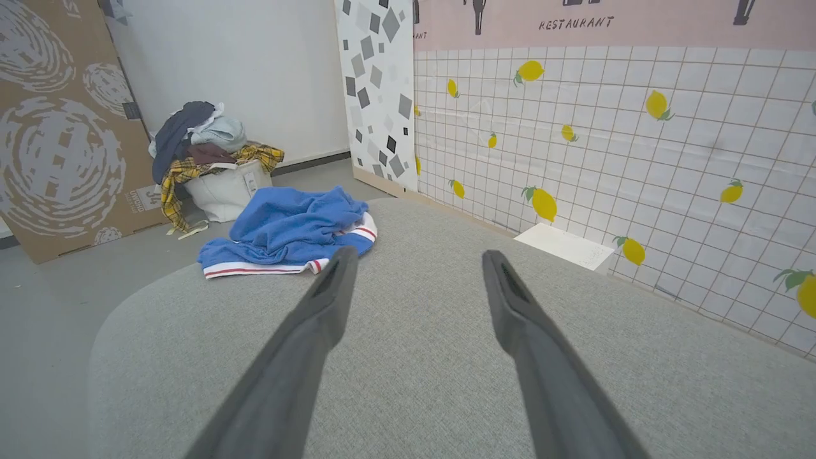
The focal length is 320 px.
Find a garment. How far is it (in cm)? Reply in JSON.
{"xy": [291, 232], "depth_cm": 42.5}
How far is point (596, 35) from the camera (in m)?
0.695
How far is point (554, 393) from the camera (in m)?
0.061
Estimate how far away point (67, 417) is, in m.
0.639
